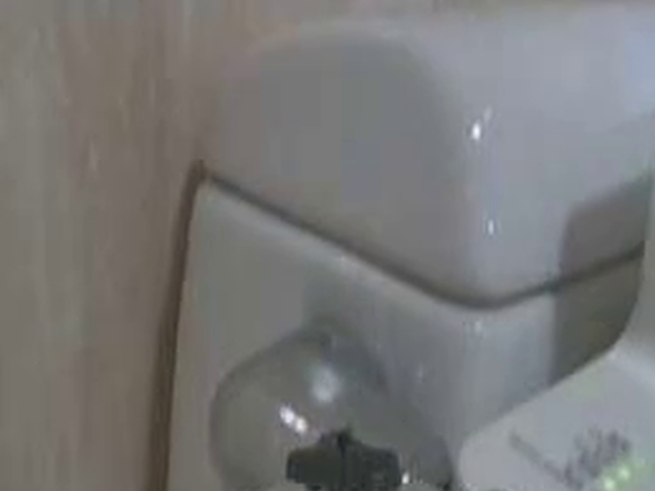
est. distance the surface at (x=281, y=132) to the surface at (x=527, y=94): 97 millimeters
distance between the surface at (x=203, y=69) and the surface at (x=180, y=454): 135 millimeters
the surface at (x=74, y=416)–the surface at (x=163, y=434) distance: 50 millimeters
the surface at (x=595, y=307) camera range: 297 millimeters
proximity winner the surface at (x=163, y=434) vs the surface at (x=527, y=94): the surface at (x=527, y=94)
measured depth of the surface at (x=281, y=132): 322 millimeters
